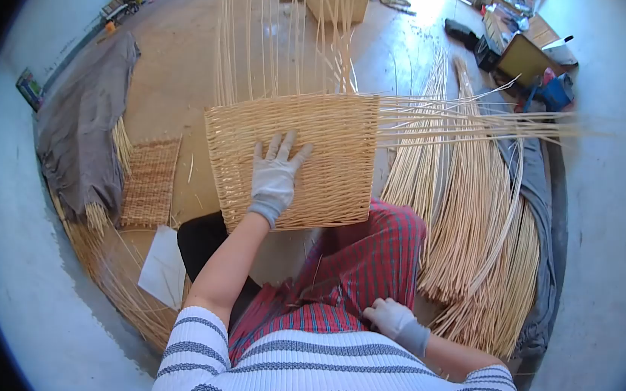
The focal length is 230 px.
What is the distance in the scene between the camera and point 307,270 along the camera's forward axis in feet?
2.278

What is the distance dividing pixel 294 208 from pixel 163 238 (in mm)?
717

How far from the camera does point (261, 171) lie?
0.464 metres

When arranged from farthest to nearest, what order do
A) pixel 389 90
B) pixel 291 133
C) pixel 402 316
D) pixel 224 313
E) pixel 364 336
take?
pixel 389 90
pixel 291 133
pixel 402 316
pixel 224 313
pixel 364 336

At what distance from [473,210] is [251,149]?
954 mm

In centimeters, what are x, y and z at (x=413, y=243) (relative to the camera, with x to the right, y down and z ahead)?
(24.0, 11.8, 51.9)

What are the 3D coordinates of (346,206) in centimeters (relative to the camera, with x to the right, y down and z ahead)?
(8.8, 2.9, 61.4)

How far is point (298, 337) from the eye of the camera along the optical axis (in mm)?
285

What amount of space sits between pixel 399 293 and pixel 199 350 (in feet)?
1.480

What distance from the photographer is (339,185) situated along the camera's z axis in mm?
584

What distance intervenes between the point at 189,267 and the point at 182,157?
2.486 ft

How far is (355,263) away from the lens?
58.5 centimetres

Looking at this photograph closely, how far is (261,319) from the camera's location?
488 millimetres

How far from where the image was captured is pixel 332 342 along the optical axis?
0.921ft

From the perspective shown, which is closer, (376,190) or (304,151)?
(304,151)

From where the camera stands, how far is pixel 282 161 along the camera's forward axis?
19.02 inches

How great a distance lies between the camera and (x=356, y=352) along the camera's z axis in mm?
258

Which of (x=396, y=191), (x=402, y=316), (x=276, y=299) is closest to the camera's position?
(x=402, y=316)

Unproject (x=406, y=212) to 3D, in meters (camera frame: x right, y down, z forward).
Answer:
(0.233, 0.044, 0.549)

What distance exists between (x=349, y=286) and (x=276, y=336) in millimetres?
311

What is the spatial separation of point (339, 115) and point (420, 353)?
53.2 centimetres

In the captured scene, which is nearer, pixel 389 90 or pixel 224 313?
pixel 224 313

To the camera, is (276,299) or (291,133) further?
(276,299)
